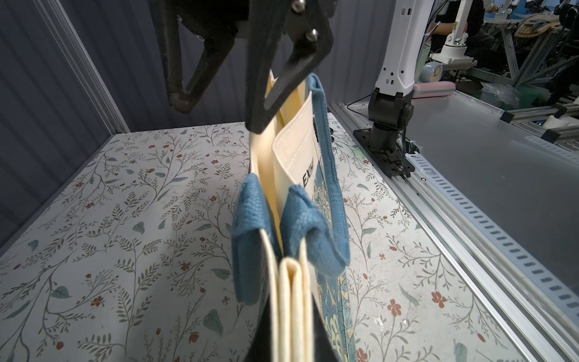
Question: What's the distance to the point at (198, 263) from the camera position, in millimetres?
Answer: 317 millimetres

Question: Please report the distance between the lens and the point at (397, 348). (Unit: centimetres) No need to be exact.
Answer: 24 centimetres

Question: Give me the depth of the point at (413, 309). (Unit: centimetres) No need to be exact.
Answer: 27 centimetres

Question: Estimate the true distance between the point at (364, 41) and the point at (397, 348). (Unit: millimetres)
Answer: 754 millimetres

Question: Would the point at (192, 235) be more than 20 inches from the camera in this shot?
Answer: No

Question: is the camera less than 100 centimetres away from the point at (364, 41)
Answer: Yes

